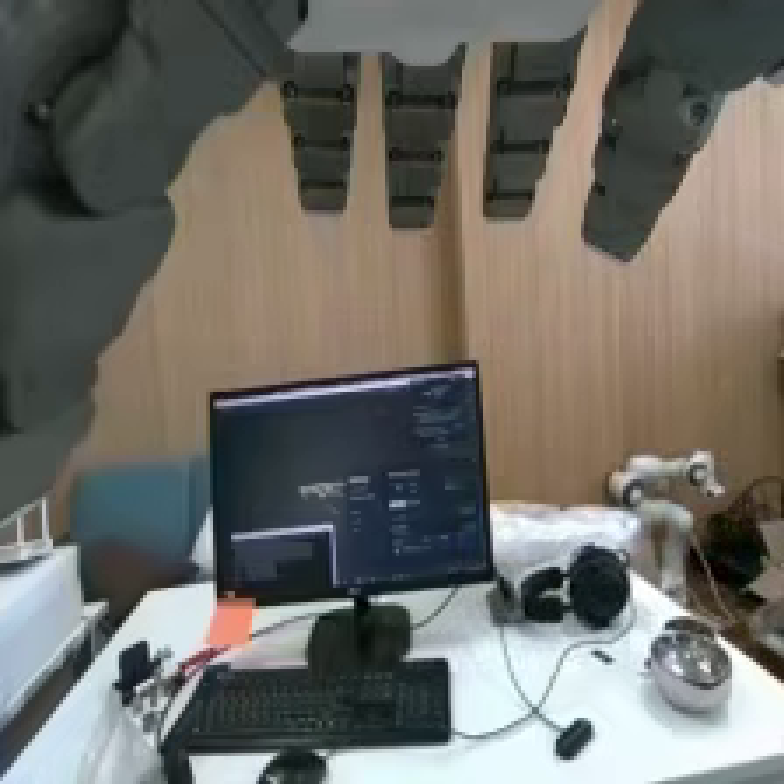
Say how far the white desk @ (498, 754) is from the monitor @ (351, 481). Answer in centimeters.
around 43.7 cm
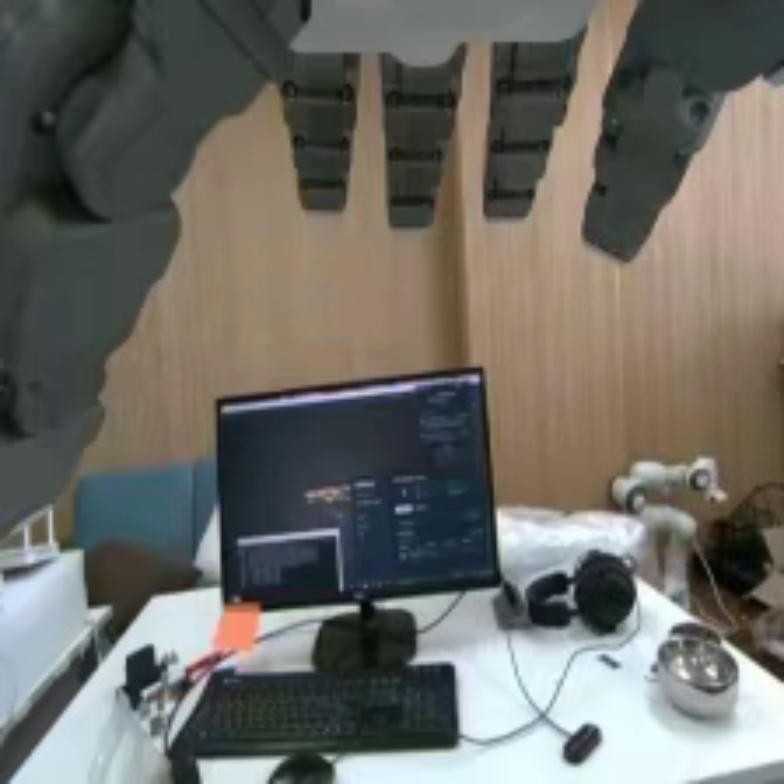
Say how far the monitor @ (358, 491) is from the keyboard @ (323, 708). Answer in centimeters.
around 29.6 cm
